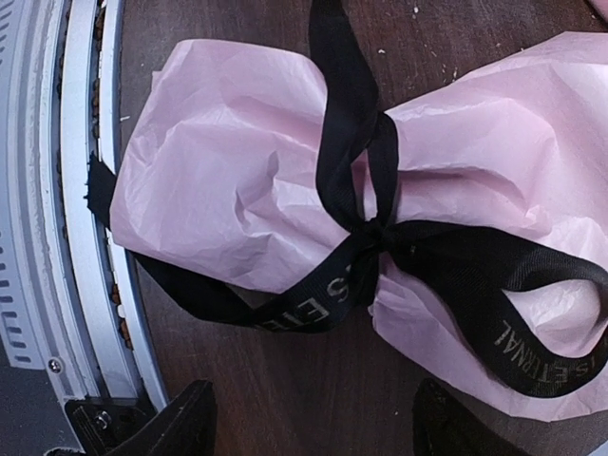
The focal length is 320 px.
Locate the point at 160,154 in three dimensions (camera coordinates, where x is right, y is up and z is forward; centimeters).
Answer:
(-6.4, 3.1, 12.7)

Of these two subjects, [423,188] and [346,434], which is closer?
[423,188]

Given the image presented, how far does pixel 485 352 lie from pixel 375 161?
8.5 cm

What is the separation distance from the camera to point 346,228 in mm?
107

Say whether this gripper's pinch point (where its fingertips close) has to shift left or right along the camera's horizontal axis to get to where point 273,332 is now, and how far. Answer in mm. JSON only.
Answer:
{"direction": "left", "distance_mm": 21}

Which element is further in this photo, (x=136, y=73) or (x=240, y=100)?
(x=136, y=73)

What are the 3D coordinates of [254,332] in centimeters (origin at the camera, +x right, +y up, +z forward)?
(-3.0, -5.9, 17.0)

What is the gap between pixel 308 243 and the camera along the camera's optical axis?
0.114 m

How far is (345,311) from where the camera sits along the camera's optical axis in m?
0.103

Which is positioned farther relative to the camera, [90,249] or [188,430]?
[90,249]

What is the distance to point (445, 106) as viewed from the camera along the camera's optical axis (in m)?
0.111

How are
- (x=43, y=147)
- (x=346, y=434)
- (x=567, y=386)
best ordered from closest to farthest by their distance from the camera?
(x=567, y=386), (x=43, y=147), (x=346, y=434)

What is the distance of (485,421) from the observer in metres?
0.195

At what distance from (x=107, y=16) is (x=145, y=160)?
11.8cm

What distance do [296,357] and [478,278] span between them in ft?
0.363

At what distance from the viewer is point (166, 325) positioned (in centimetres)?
16.5

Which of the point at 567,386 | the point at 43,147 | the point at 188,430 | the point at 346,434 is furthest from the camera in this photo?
the point at 346,434

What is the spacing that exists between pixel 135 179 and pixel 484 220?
149 mm

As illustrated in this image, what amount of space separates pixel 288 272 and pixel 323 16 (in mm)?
146

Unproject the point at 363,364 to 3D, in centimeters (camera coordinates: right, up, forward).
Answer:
(3.2, -8.2, 17.8)

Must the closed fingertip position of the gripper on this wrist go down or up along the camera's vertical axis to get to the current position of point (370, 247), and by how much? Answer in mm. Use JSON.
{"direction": "up", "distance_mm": 48}

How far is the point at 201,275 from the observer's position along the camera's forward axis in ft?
0.452

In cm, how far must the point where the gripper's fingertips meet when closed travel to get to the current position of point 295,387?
9.3

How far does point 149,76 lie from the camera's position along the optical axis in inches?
6.04

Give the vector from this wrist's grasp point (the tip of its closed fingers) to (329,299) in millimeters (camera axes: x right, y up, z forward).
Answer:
(5, 32, 6)

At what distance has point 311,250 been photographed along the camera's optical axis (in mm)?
113
